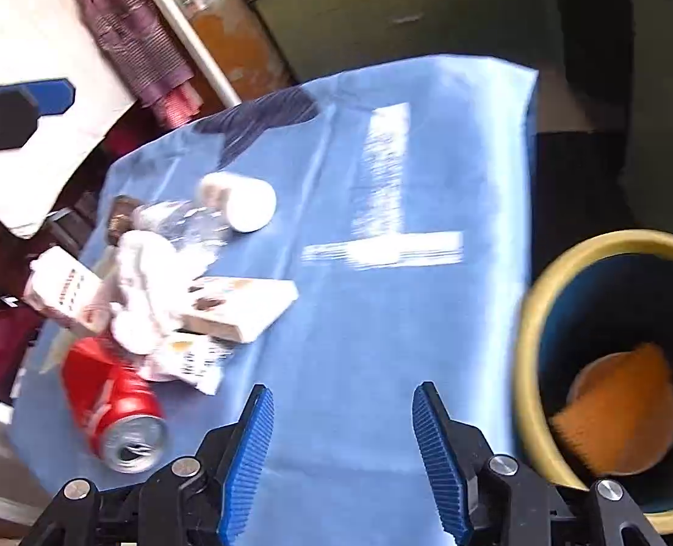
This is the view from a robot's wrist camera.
**Which one is farther, camera-wise: the small white cup near (244, 202) or the smooth blue tablecloth near (390, 329)? Tell me briefly.**
Looks like the small white cup.

**Does the gap between the lens and the surface at (393, 22) exceed 290 centimetres?**
no

**Give the depth of the bin near (525, 366) relative to the camera. Tell me briefly.**
I'd say 20.6 centimetres.

**how far away is the surface at (397, 177) from the camera in this shot
Tell me briefly.**
Around 30.3 centimetres.

**Distance of the surface at (473, 343) from the lens? Tell me briefly.**
Looks like 19.9 centimetres.

**Give me the range from the camera to the surface at (520, 33). Tell me briefly.**
Roughly 133.5 centimetres from the viewpoint.

**Based on this photo, what's the distance between the smooth blue tablecloth near (390, 329) and the bin near (525, 366)? Tell me briefly.**
8.8 centimetres

**Estimate how far from the lens the surface at (128, 53) is. Tell me briefly.**
I'd say 106.7 centimetres.

